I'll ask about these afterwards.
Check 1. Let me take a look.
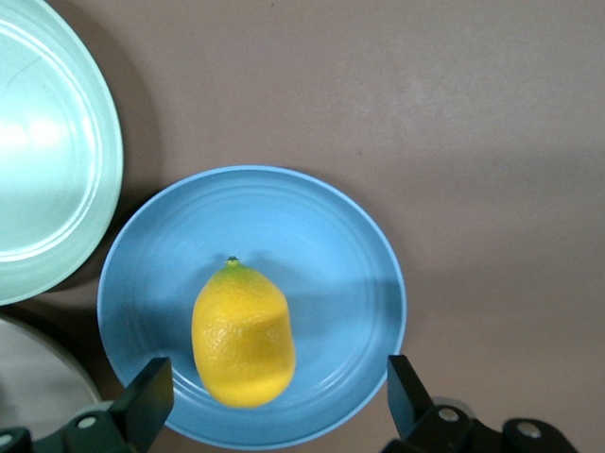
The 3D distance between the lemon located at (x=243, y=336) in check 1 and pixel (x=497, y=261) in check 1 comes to 18.5 centimetres.
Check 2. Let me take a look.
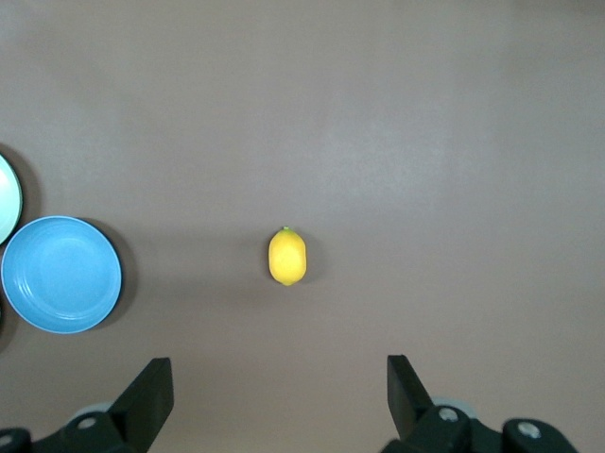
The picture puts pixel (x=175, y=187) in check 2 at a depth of 60.6 centimetres.
